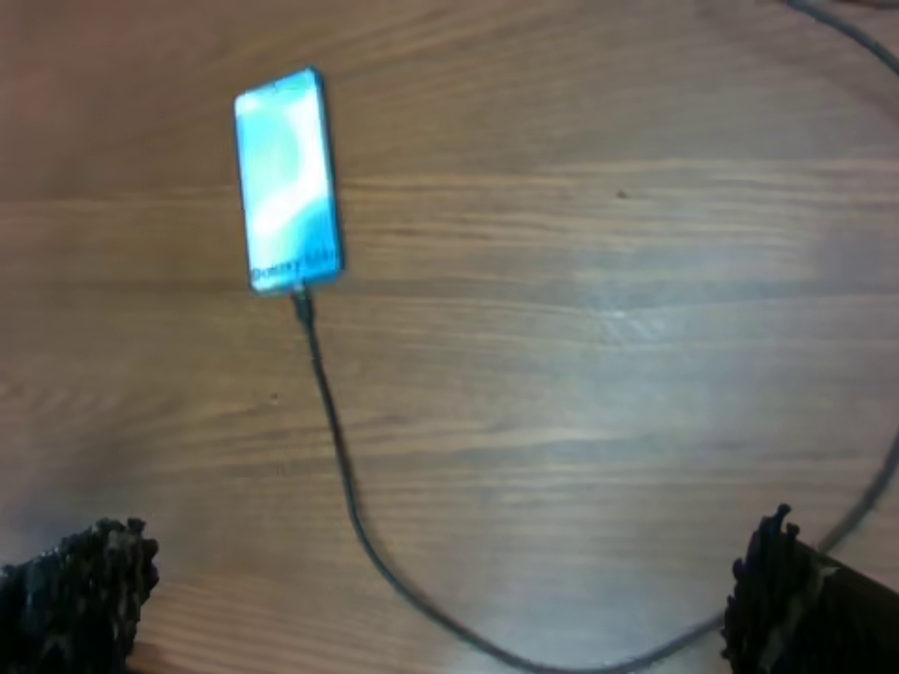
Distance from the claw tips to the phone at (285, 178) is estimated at 15.6 inches.
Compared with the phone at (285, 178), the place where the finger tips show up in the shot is lower.
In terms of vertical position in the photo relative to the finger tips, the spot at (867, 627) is further down.
